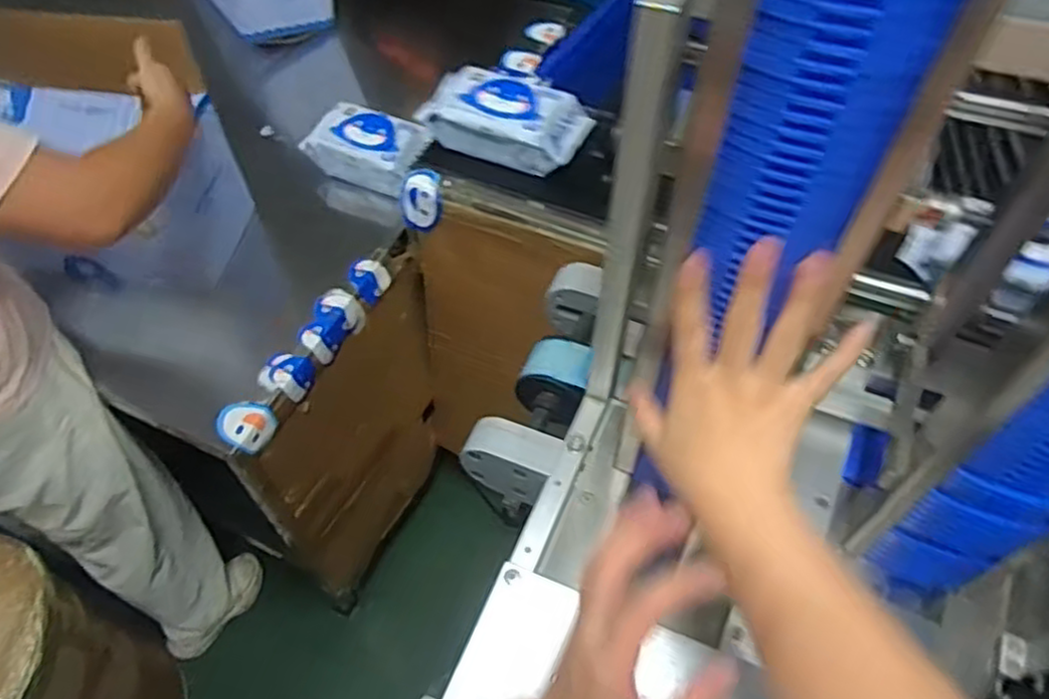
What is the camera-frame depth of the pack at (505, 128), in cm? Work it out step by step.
Edges: (431, 96), (583, 142)
Real size parallel to the image plane ≈ 22.4 cm
Size in pixels = sqrt((583 - 431)^2 + (142 - 96)^2) = 159 px
Focal length ≈ 730 px
Distance from the camera = focal length * real size / size in pixels = 730 * 22.4 / 159 = 102.8 cm
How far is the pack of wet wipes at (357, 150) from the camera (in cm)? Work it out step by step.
Edges: (312, 129), (415, 162)
Real size parallel to the image plane ≈ 17.5 cm
Size in pixels = sqrt((415 - 312)^2 + (162 - 129)^2) = 108 px
Distance from the camera = focal length * real size / size in pixels = 730 * 17.5 / 108 = 118.3 cm
